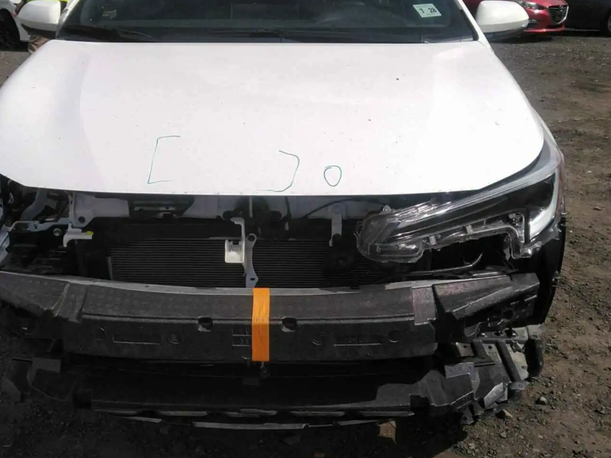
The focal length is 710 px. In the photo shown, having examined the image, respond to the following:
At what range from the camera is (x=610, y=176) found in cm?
581

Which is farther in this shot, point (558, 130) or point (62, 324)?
point (558, 130)

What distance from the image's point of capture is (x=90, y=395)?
2.24 meters

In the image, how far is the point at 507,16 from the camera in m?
3.65

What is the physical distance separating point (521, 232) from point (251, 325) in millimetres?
909

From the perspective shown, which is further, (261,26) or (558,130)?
(558,130)

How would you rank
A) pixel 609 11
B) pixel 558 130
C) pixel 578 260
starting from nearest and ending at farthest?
pixel 578 260 → pixel 558 130 → pixel 609 11

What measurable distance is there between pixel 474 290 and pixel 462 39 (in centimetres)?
149

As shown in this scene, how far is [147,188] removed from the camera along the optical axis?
2117 mm

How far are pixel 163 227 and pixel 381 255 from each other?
2.25 feet

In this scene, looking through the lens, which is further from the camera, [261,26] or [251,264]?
[261,26]

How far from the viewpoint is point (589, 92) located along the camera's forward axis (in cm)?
911

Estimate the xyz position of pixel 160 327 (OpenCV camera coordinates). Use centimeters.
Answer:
(-42, 29, 203)

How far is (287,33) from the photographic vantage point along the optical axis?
316 cm

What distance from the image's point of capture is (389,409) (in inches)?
87.7

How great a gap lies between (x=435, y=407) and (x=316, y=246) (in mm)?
621

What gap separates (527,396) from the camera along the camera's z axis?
3.08 m

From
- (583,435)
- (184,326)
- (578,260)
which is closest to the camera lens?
(184,326)

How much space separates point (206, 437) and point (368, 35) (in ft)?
6.01

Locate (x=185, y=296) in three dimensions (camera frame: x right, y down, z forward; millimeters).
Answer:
(-356, 200, 2090)

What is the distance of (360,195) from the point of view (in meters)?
2.13

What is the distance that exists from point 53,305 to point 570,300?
109 inches

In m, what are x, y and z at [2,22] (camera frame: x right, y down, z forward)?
(-5.07, -3.45, 11.80)
